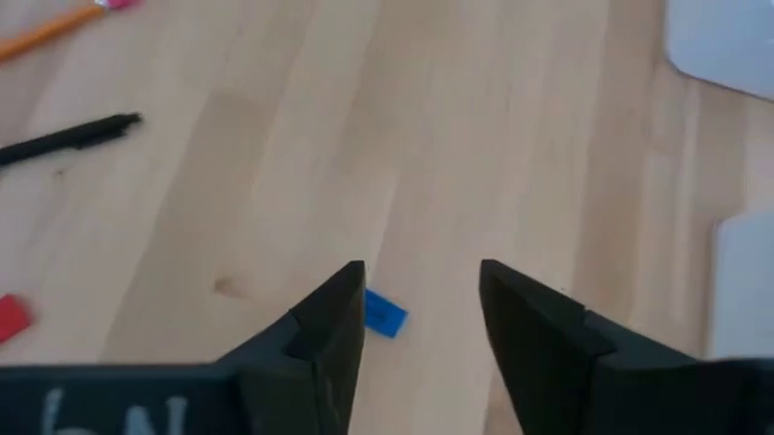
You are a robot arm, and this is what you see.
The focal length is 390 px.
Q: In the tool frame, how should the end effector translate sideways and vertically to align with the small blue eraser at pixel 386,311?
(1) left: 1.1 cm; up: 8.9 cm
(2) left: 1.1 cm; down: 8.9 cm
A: 2
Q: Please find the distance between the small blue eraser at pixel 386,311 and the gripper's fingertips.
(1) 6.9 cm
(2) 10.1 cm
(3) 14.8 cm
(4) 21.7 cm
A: 3
